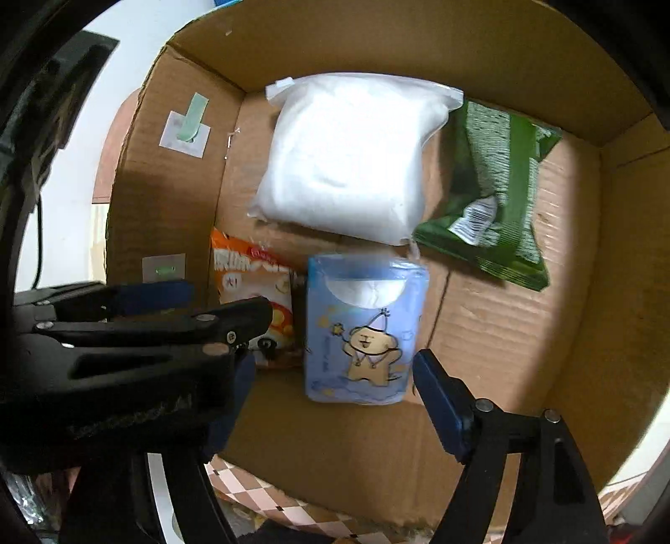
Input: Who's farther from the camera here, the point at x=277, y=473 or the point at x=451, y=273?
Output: the point at x=451, y=273
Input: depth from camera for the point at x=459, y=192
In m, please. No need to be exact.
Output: 0.13 m
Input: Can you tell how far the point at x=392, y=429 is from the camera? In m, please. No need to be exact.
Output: 0.14 m
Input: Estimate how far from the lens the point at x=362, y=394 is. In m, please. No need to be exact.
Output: 0.16 m
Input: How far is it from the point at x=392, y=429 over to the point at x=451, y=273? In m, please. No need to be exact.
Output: 0.11 m
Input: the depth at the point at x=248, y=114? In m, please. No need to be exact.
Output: 0.18 m
